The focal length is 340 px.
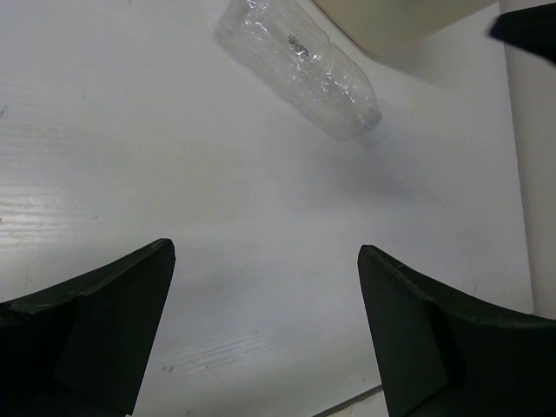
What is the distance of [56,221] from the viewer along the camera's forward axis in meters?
0.226

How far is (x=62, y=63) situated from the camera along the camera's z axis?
0.779ft

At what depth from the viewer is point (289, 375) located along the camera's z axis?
32.1 cm

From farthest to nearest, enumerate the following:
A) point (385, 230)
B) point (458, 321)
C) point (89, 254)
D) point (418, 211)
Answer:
point (418, 211) > point (385, 230) > point (89, 254) > point (458, 321)

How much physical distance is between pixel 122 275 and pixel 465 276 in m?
0.543

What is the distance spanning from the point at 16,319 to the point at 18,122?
8.38 inches

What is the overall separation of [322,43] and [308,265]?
211 mm

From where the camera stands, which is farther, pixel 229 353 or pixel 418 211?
pixel 418 211

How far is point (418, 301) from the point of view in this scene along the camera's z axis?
86 mm

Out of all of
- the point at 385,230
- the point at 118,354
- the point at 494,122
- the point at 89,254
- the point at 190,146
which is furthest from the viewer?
the point at 494,122

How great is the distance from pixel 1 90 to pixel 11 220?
3.28 inches

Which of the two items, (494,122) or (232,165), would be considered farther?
(494,122)

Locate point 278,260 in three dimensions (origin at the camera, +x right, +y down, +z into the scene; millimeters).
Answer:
(0, 46, 326)

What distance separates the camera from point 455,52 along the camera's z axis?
0.572 m

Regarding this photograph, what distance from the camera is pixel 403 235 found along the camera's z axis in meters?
0.441

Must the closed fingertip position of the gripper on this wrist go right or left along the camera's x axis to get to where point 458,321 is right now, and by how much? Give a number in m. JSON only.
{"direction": "right", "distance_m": 0.042}

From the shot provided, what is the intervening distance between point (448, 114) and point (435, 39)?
12.0 centimetres

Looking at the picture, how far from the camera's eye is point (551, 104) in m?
0.649

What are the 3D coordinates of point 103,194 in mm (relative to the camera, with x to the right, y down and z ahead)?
(-126, -13, 245)

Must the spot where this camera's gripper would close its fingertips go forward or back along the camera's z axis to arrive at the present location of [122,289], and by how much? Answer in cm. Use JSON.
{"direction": "back", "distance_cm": 4.7}

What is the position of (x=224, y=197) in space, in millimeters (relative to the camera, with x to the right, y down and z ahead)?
(-47, -12, 299)

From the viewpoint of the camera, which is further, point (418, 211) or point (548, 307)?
point (548, 307)

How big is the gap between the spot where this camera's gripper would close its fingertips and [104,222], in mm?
151

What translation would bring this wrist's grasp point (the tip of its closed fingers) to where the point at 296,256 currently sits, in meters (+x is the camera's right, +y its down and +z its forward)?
(0.025, 0.028, 0.189)

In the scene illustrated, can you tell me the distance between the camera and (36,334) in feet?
0.218

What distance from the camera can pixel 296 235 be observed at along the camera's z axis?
341 mm

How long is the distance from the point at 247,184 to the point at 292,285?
0.107 meters
